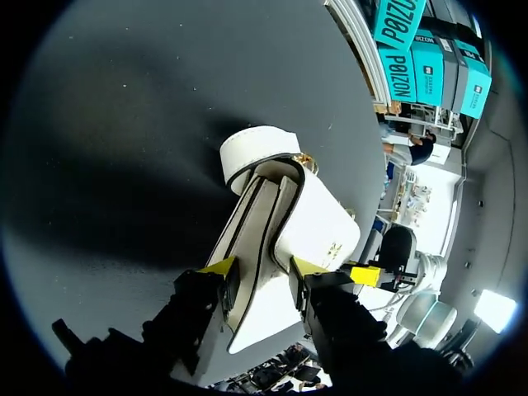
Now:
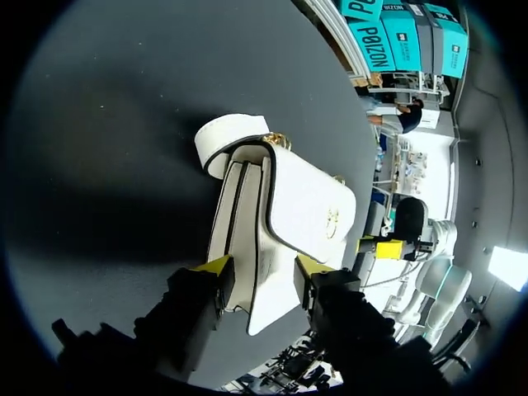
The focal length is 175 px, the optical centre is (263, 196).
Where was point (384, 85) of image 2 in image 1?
[400, 114]
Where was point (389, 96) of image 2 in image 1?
[404, 126]
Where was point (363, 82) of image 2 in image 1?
[382, 109]
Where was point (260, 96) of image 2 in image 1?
[290, 110]
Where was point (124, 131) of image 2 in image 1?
[145, 120]
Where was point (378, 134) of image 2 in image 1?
[386, 161]
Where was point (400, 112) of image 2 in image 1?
[412, 144]
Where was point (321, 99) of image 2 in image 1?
[345, 123]
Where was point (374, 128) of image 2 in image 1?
[385, 155]
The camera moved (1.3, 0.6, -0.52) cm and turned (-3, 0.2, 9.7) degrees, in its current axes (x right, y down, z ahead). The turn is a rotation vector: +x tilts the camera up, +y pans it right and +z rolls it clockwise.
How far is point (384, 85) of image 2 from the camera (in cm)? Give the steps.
Same point in image 1: (400, 114)
Lens distortion: too large to triangulate
Estimated depth ≈ 229.6 cm
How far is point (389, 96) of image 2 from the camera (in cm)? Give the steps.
Same point in image 1: (404, 126)
Lens distortion: too large to triangulate
Estimated depth ≈ 243.4 cm
